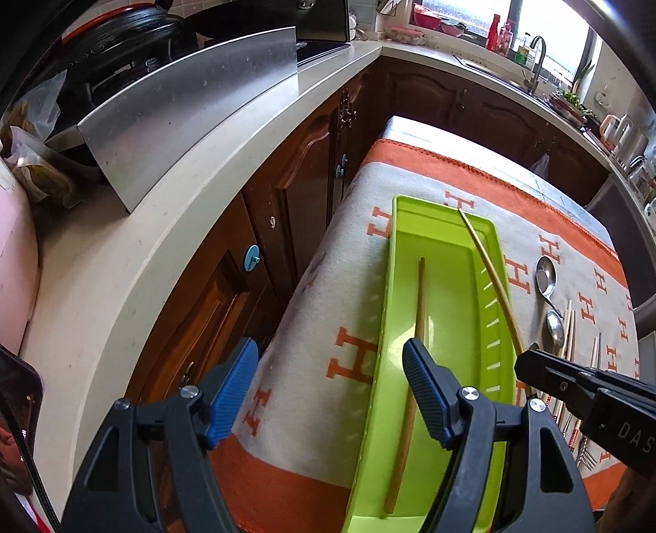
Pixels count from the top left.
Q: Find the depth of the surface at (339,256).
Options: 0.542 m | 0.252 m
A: 0.252 m
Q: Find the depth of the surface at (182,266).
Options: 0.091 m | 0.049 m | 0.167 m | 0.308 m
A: 0.167 m
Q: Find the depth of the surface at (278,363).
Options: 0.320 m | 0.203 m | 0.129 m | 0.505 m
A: 0.203 m
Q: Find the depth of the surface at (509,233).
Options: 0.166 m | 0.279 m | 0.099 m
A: 0.279 m
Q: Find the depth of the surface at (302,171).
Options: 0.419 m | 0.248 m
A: 0.419 m
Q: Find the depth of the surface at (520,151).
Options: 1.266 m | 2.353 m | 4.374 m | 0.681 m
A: 0.681 m
